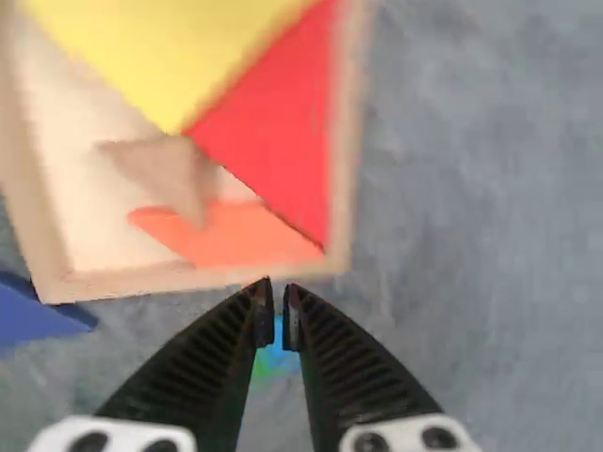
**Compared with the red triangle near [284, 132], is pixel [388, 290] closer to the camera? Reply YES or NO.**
NO

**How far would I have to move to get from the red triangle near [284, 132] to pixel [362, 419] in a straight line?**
Around 10.5 cm, point to point.

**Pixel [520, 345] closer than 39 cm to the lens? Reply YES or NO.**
YES

